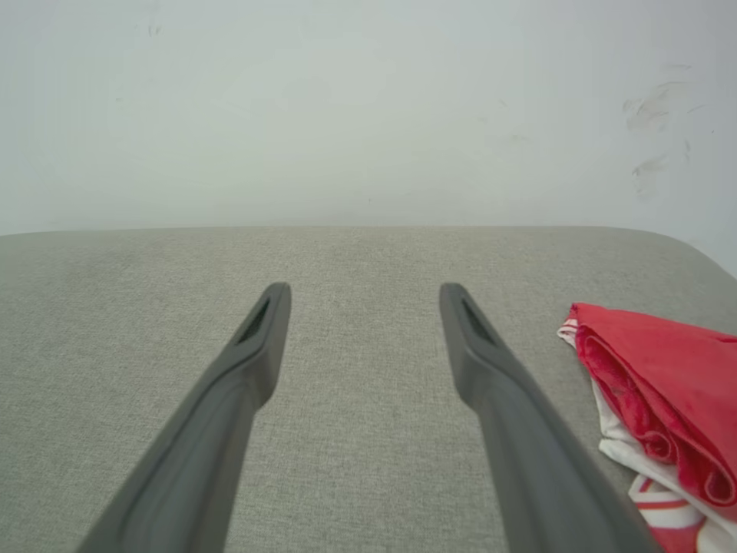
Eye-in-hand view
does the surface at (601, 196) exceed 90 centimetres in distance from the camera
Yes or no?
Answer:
no
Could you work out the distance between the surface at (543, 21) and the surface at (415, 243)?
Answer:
The direct distance between the surface at (543, 21) and the surface at (415, 243) works out to 36.5 centimetres.
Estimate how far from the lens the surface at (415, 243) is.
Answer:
The surface at (415, 243) has a depth from the camera of 44.3 centimetres.
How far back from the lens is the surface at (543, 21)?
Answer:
The depth of the surface at (543, 21) is 50.2 centimetres.
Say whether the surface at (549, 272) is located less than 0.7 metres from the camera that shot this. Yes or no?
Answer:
yes
